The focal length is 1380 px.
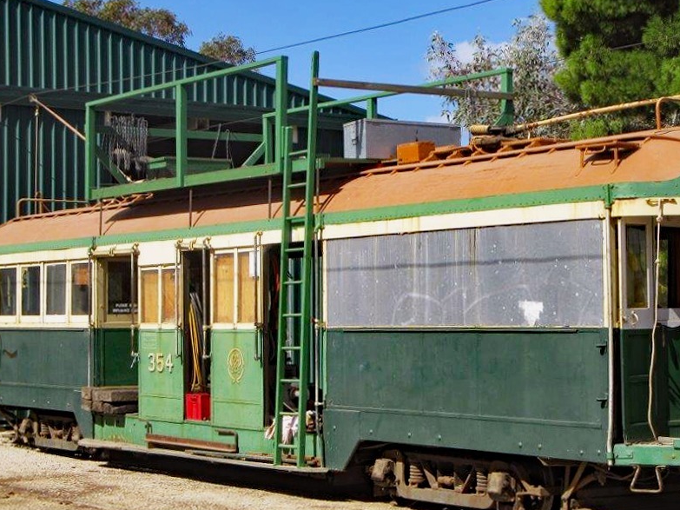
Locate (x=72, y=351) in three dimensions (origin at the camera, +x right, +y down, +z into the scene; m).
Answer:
(-3.38, 1.22, 17.72)

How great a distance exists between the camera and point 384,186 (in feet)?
42.3

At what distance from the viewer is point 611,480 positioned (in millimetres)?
10946

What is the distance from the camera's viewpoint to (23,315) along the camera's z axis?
1907 centimetres

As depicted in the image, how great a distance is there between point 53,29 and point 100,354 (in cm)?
835

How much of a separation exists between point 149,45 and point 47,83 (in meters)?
2.21

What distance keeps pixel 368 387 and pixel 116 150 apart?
757cm

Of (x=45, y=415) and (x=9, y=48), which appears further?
(x=9, y=48)

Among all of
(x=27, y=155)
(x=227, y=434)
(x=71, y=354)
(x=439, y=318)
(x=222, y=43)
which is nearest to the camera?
(x=439, y=318)

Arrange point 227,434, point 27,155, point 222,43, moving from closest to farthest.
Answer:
point 227,434
point 27,155
point 222,43

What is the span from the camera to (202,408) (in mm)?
15087

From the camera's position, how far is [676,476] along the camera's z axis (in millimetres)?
10720

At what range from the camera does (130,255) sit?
651 inches

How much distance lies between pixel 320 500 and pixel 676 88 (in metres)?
9.09

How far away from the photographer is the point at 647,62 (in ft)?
68.0

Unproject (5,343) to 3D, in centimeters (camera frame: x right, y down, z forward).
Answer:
(-463, 123, 1947)

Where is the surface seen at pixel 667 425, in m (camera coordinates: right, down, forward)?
(2.49, 1.29, 10.44)

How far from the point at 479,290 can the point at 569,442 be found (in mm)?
1572

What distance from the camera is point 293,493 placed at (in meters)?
14.0

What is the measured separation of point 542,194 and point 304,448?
150 inches

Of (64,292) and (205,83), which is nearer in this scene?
(64,292)

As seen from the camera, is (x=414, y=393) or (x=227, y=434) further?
(x=227, y=434)

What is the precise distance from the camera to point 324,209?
524 inches
